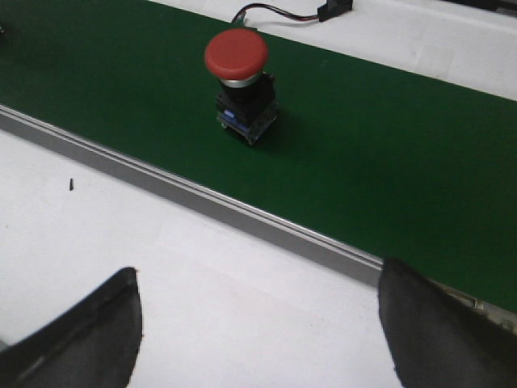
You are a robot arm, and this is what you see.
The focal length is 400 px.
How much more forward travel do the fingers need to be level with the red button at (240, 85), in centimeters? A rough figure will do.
Approx. 14 cm.
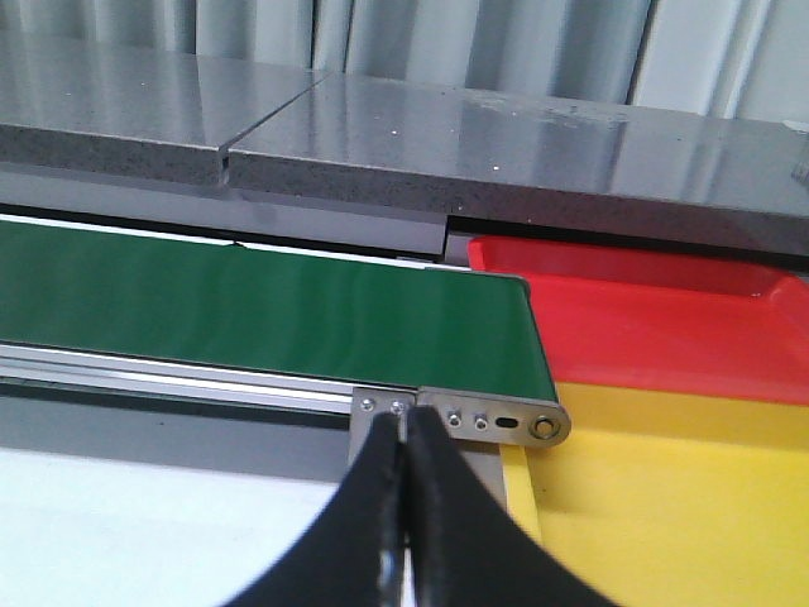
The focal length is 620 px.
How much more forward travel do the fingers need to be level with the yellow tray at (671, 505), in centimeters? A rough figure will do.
Approx. 20 cm.
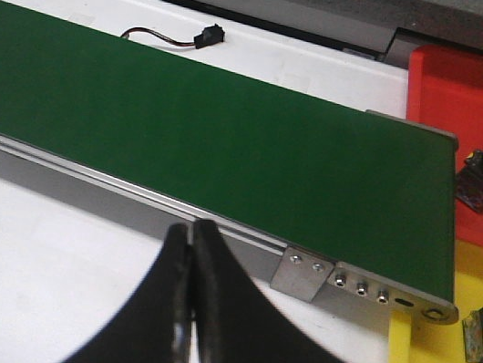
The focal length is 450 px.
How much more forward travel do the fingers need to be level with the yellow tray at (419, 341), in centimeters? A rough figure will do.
Approx. 17 cm.
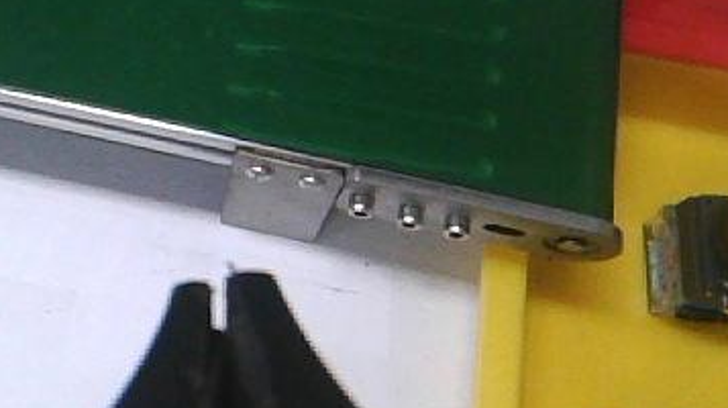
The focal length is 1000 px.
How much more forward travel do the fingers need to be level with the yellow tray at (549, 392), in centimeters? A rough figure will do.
Approx. 18 cm.
